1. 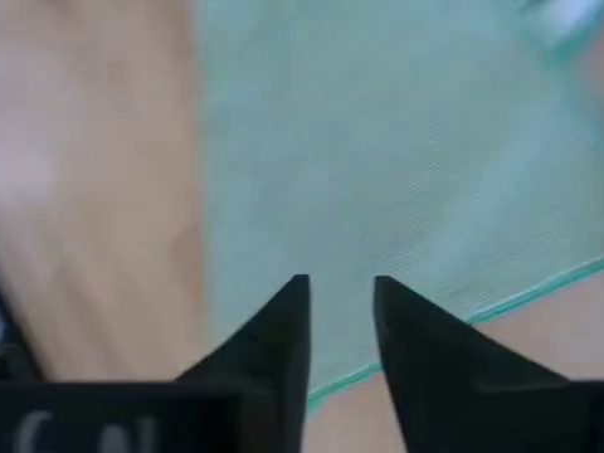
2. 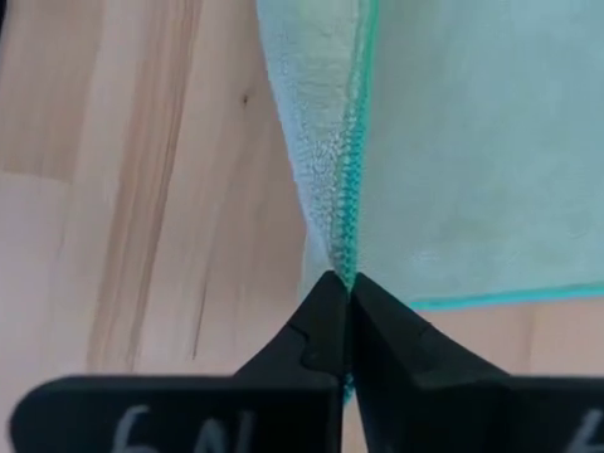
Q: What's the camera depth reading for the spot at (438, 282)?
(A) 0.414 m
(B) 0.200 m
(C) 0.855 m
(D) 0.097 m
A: (B)
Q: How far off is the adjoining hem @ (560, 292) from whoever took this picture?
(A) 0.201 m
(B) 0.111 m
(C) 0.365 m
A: (A)
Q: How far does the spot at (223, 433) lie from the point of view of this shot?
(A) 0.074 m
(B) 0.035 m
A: (B)
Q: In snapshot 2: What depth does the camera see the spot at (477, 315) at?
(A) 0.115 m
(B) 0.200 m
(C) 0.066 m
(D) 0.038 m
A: (B)
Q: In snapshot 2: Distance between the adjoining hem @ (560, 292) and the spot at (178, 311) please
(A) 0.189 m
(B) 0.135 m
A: (A)
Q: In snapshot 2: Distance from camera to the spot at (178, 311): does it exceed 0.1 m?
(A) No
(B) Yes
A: (B)
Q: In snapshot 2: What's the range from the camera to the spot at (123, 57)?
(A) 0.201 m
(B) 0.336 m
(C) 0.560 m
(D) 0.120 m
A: (A)
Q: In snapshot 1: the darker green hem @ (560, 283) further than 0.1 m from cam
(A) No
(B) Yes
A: (B)
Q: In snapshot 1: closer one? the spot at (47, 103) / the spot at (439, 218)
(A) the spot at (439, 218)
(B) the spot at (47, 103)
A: (A)
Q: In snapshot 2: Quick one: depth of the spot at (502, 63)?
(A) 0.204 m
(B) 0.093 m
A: (A)
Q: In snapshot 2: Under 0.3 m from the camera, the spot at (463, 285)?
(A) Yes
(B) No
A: (A)
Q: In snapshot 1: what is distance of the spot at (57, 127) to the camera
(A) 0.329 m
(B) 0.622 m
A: (A)
